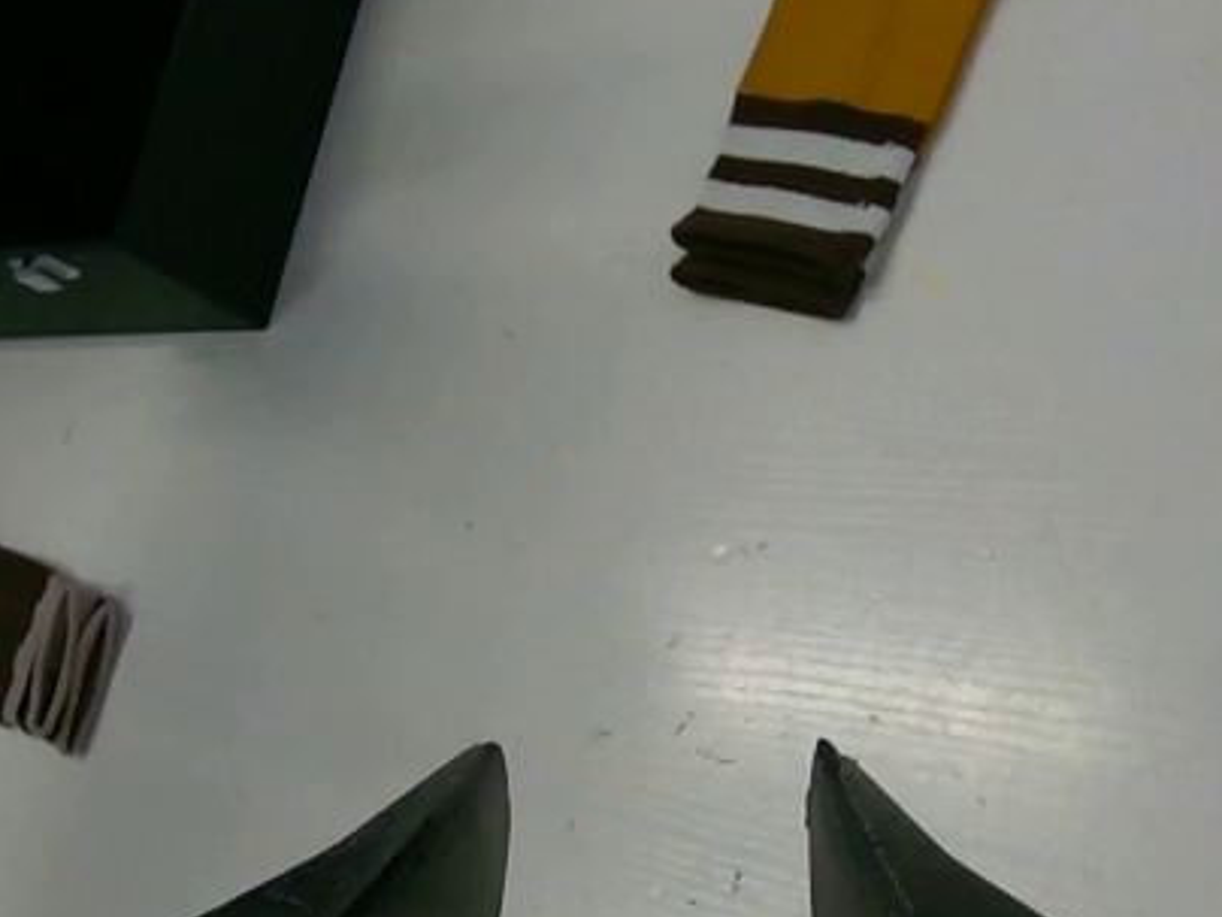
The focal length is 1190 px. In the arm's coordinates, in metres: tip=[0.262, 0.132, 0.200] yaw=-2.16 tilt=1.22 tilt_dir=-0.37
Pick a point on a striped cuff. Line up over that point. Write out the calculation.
Striped cuff: pixel (787, 222)
Going straight down, the gripper lands at: (1059, 881)
Error right in the picture ≈ -0.065 m
Error up in the picture ≈ 0.211 m
Picture right, in the arm's axes = (cos(yaw), sin(yaw)) = (cos(-2.16), sin(-2.16)) = (-0.556, -0.831)
Picture up, in the arm's axes = (-sin(yaw), cos(yaw)) = (0.831, -0.556)
Move = error right × picture right + error up × picture up = -0.065 × (-0.556, -0.831) + 0.211 × (0.831, -0.556) = (0.211, -0.063) m
Target = tip + move = (0.262, 0.132) + (0.211, -0.063) = (0.473, 0.069) m
Length of the move = √(0.211² + (-0.063)²) = 0.220 m
Lined up before the move (within 0.02 m)? 0.220 ≥ 0.02, so no
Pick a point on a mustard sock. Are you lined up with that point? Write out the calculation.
Mustard sock: pixel (884, 1)
Going straight down, the gripper lands at: (1059, 881)
Error right in the picture ≈ -0.029 m
Error up in the picture ≈ 0.283 m
Picture right, in the arm's axes = (cos(yaw), sin(yaw)) = (cos(-2.16), sin(-2.16)) = (-0.556, -0.831)
Picture up, in the arm's axes = (-sin(yaw), cos(yaw)) = (0.831, -0.556)
Move = error right × picture right + error up × picture up = -0.029 × (-0.556, -0.831) + 0.283 × (0.831, -0.556) = (0.251, -0.133) m
Target = tip + move = (0.262, 0.132) + (0.251, -0.133) = (0.513, -0.001) m
Length of the move = √(0.251² + (-0.133)²) = 0.284 m
Lined up (within 0.02 m)? 0.284 ≥ 0.02, so no
